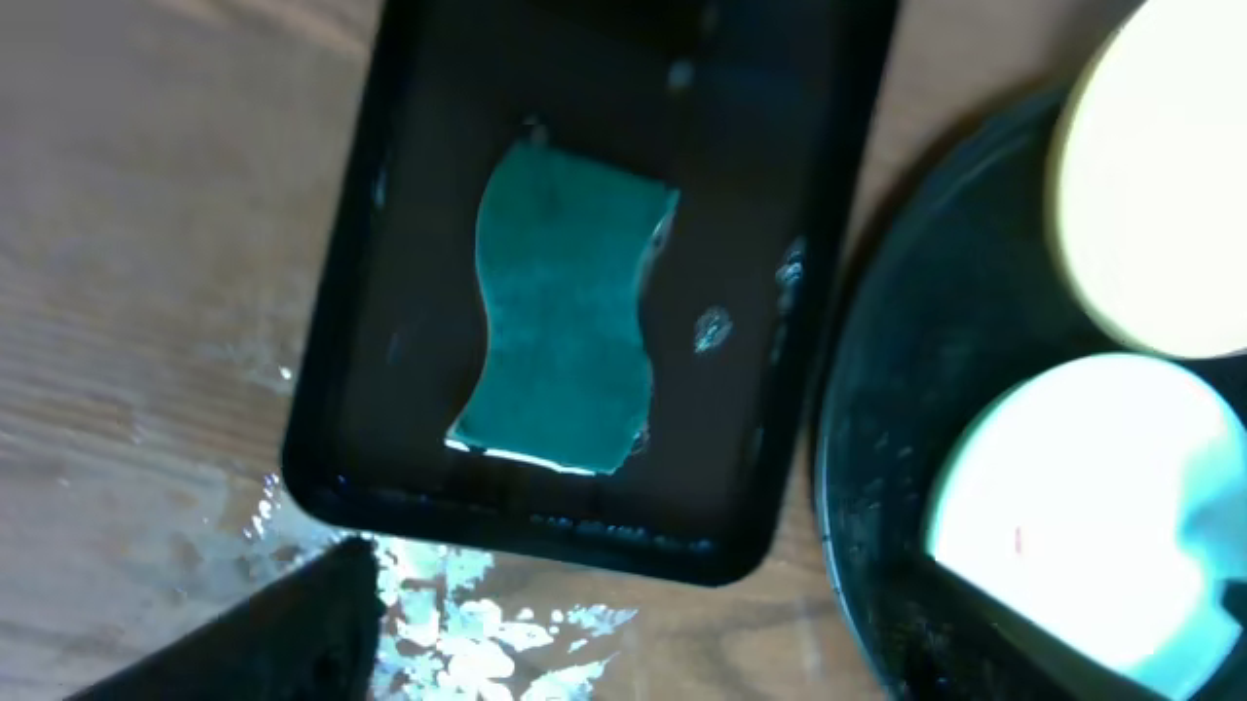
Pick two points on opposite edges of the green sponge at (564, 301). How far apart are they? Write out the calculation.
Physical size ≈ 12.0 cm
Endpoints: (543, 463), (584, 158)
Size in the image = √((584 - 543)² + (463 - 158)²) = 308 px
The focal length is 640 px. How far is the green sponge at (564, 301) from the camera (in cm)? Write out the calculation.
Depth = focal length · physical size / size in the image = 640 · 12.0 / 308 = 24.9 cm
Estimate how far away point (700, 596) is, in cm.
29.1
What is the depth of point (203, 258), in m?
0.244
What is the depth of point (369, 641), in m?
0.094
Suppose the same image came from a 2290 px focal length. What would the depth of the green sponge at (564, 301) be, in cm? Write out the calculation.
Depth = focal length · physical size / size in the image = 2290 · 12.0 / 308 = 89.2 cm
